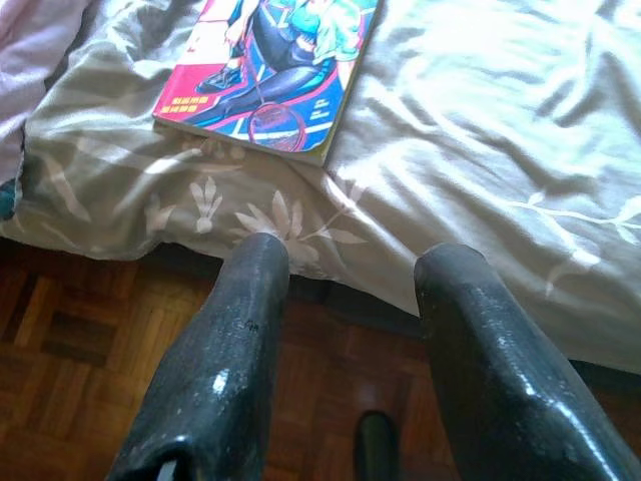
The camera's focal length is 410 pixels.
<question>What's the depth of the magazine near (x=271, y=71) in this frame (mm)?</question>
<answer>Roughly 332 mm from the viewpoint.</answer>
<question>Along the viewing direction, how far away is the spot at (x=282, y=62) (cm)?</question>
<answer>Roughly 33.3 cm from the viewpoint.</answer>
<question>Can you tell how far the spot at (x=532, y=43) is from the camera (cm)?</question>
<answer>Estimated at 34.0 cm.</answer>
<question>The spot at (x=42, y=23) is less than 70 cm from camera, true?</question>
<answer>yep</answer>
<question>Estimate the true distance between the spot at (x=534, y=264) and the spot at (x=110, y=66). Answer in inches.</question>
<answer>It comes to 14.8 in.</answer>
